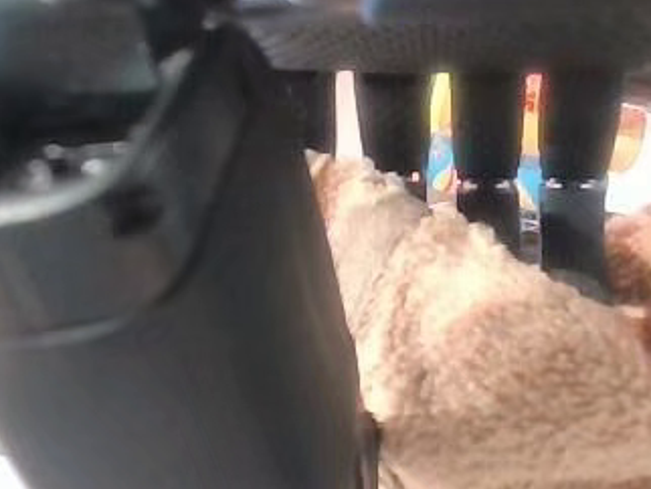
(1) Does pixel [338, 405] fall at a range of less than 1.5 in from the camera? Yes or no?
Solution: No
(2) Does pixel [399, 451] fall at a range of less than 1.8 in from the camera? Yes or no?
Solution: No
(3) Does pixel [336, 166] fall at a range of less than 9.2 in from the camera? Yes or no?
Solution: Yes
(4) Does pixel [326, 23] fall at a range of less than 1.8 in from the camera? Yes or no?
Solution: No
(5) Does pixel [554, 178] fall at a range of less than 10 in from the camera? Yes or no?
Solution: Yes
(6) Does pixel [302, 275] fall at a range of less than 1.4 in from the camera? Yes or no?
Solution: No
